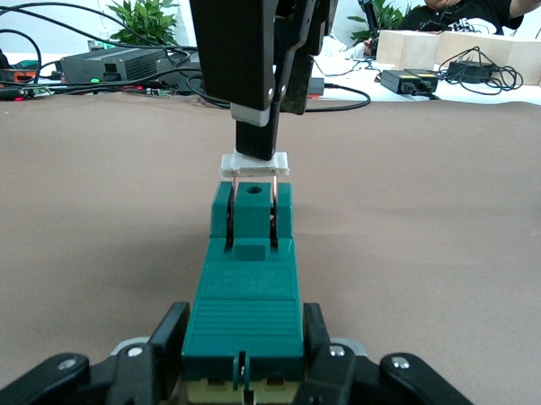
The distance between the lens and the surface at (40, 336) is 16.0 centimetres.
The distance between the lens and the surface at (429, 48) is 91.6 centimetres.
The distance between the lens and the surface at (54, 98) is 58.0 centimetres.
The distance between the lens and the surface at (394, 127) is 44.9 centimetres.
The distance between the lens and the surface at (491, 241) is 22.7 centimetres.
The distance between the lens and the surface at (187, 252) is 21.7 centimetres.
